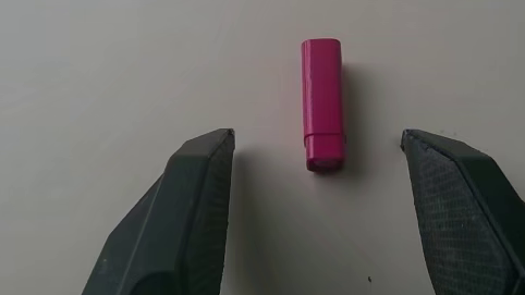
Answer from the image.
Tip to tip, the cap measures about 3.2 centimetres.
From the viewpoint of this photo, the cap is 9.8 centimetres away.
